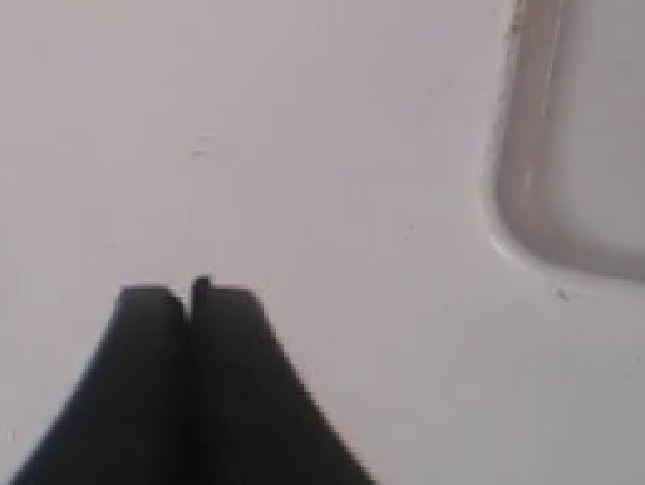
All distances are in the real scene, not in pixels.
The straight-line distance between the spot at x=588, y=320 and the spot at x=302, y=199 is 4 in.
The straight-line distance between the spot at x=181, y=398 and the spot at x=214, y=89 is 14 in.
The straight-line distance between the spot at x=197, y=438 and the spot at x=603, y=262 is 13 in.
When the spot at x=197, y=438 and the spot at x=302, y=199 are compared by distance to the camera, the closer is the spot at x=197, y=438.
